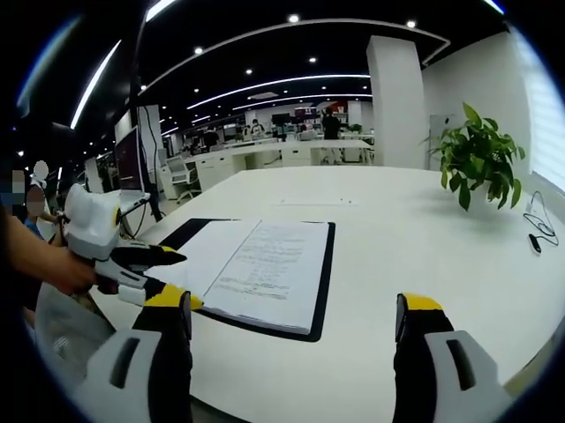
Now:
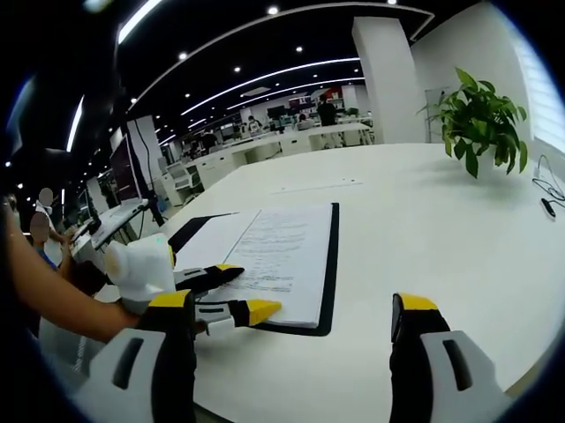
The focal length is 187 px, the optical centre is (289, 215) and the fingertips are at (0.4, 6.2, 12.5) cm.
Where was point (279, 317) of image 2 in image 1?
[274, 322]
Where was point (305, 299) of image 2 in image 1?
[299, 307]
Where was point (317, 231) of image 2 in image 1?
[313, 247]
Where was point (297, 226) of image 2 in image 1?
[295, 241]
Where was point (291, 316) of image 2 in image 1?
[286, 322]
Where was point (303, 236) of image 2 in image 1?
[300, 251]
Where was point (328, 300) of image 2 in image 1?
[320, 310]
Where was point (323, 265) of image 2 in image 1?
[317, 279]
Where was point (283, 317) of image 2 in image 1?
[278, 322]
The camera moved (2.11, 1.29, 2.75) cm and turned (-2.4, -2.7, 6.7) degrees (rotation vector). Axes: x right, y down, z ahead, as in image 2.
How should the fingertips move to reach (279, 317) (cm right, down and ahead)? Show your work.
Same point in image 1: (274, 322)
Lens distortion: too large to triangulate
Estimated depth ≈ 20.2 cm
Right of the camera ≈ -1.3 cm
Down from the camera ≈ 12.4 cm
Offset = (right, down, depth) - fingertips = (-1.3, 12.4, 20.2) - (0.4, 6.2, 12.5) = (-1.7, 6.2, 7.7) cm
Between the fingers? no
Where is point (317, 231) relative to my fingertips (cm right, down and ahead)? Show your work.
Same point in image 1: (313, 247)
Lens distortion: small
Corrected for the turn = (313, 247) rotated by (2.4, 2.7, -6.7) degrees = (325, 236)
Parallax in x = 325 - 317 = 8 px, too small to triangulate
Estimated depth ≈ 34.4 cm
Right of the camera = (x - centre x) × depth / focal length = (317 - 289) × 34.4 / 187 = 5.2 cm
Down from the camera = (y - centre y) × depth / focal length = (231 - 215) × 34.4 / 187 = 2.9 cm
Offset = (right, down, depth) - fingertips = (5.2, 2.9, 34.4) - (0.4, 6.2, 12.5) = (4.8, -3.3, 21.9) cm
Between the fingers? no
